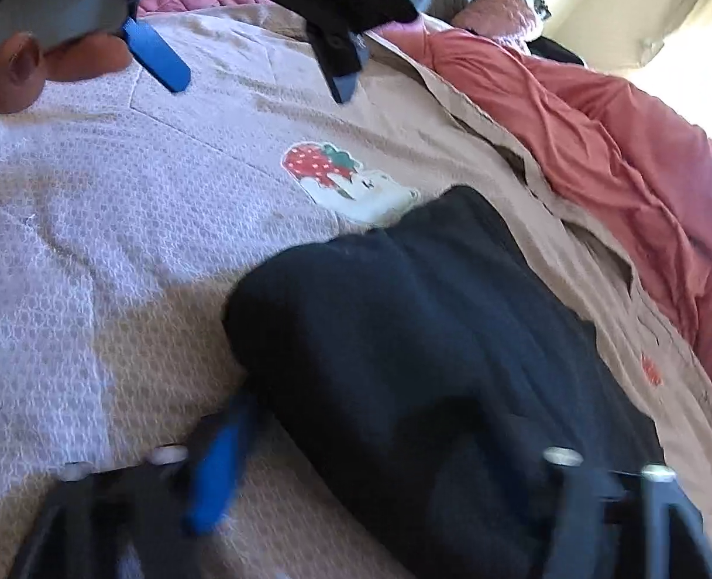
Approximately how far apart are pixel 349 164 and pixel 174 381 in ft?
0.666

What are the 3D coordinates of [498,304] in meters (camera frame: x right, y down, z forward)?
(0.072, 0.008, 0.171)

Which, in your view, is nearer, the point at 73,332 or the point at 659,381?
the point at 73,332

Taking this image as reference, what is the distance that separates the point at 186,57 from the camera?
0.785 ft

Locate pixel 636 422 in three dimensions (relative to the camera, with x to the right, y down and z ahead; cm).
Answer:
(19.9, 9.5, 18.4)

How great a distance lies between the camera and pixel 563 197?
454mm

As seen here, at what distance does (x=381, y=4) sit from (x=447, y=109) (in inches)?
15.89

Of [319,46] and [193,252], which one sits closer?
[319,46]

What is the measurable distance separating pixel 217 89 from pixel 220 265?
0.183m

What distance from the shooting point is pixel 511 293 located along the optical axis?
184 millimetres

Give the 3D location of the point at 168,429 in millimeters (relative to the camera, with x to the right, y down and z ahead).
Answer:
(-55, 40, 89)

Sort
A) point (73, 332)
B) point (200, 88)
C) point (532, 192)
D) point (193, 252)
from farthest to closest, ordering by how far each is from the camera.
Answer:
1. point (532, 192)
2. point (200, 88)
3. point (193, 252)
4. point (73, 332)

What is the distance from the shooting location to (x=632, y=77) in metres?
1.602

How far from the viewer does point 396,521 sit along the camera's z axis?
0.087 m

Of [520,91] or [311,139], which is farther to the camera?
[520,91]

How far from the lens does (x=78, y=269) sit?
3.94 inches

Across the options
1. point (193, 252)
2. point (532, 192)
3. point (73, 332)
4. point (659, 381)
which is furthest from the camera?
point (532, 192)

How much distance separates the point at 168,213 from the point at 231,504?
0.118m

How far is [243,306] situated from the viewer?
4.00 inches

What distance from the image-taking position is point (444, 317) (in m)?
0.138

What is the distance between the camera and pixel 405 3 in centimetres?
7.9

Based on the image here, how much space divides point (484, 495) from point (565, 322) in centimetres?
14.5

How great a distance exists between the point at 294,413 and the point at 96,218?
11.1 centimetres
